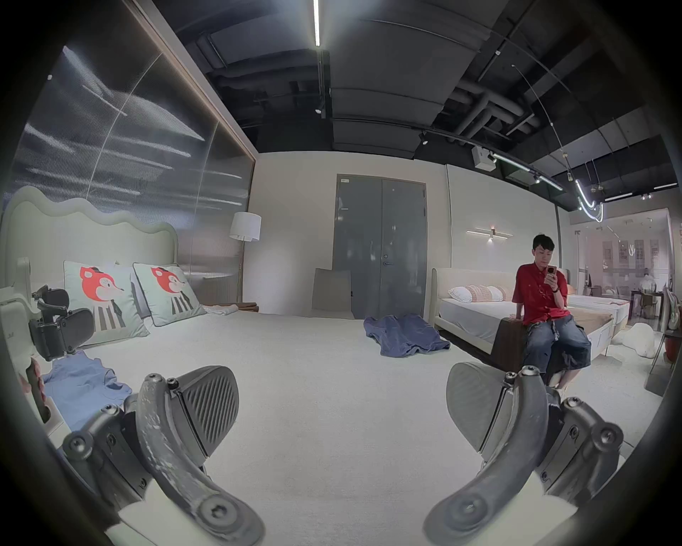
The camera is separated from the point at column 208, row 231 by 196 cm.
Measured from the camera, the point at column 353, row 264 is 293 cm away.
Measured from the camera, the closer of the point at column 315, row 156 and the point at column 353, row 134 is the point at column 353, row 134.
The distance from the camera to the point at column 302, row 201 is 290 cm.
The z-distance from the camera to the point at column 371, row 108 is 190 cm.
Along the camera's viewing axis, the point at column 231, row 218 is 246 cm out.
